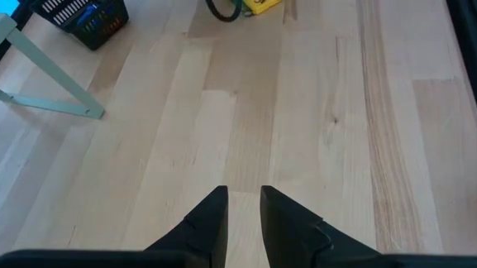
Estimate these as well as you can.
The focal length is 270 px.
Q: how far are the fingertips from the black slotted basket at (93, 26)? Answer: 17.1 in
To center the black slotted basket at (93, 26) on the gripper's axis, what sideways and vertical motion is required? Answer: left by 8.2 in and up by 3.9 in
